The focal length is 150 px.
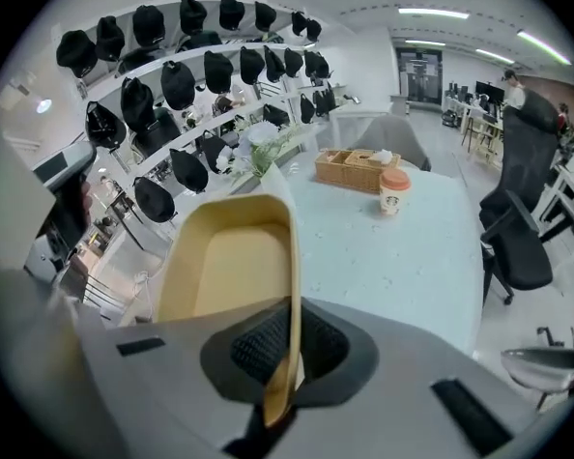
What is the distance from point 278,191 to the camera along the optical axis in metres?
0.396

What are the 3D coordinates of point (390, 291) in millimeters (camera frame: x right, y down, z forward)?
(224, 137, 261)

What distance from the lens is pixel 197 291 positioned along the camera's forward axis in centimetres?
14.6

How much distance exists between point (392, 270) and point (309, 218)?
0.289 meters

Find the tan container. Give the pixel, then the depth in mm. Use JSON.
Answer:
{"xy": [228, 268], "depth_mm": 152}

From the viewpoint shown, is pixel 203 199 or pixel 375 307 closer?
pixel 375 307

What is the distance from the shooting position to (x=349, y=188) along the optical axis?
51.7 cm

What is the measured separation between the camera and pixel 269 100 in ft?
2.716

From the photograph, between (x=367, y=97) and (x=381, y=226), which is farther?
(x=367, y=97)

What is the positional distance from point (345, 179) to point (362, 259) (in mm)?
323

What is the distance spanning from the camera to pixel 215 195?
827 mm

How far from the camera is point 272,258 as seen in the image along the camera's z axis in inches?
5.88

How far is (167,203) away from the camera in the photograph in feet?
1.895

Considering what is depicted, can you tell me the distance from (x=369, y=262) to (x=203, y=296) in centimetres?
34.4

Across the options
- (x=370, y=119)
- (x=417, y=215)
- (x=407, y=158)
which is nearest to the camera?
(x=417, y=215)

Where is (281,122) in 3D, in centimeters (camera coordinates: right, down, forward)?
(-4.5, -74.9, 88.0)

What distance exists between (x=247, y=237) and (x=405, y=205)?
48.8 cm

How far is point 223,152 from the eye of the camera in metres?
0.341
